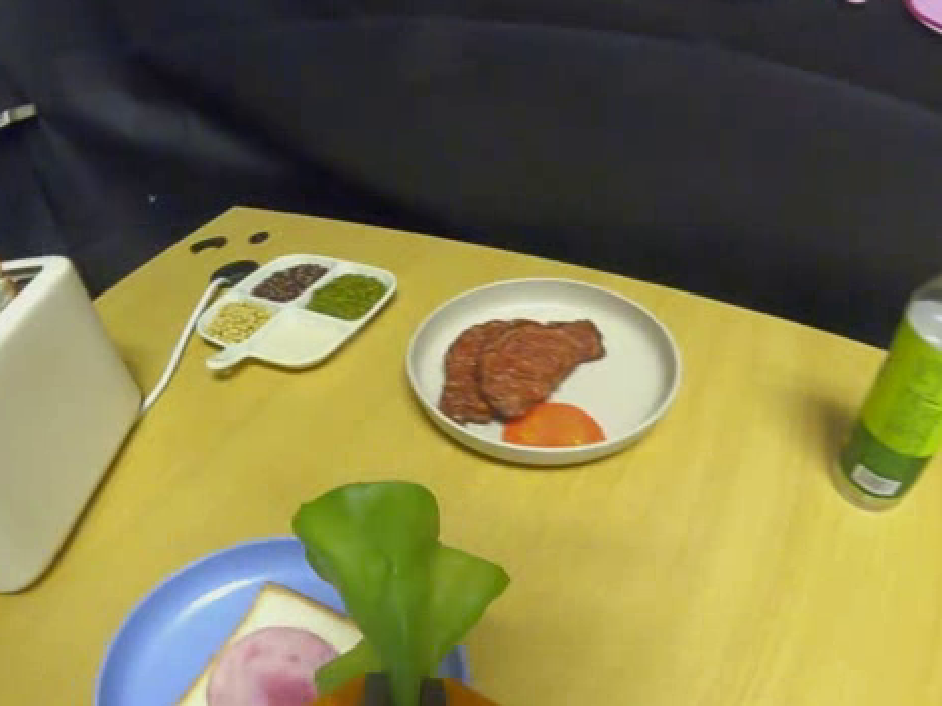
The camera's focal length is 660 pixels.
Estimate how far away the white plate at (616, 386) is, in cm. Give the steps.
True size ~ 20.4 cm
Edge pixels: (408, 372), (678, 372)
Size in pixels = 678 - 408 = 270 px
Depth = focal length * true size / size in pixels = 660 * 20.4 / 270 = 49.9 cm
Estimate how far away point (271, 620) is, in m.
0.328
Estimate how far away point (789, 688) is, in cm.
29.2
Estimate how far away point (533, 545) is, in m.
0.387
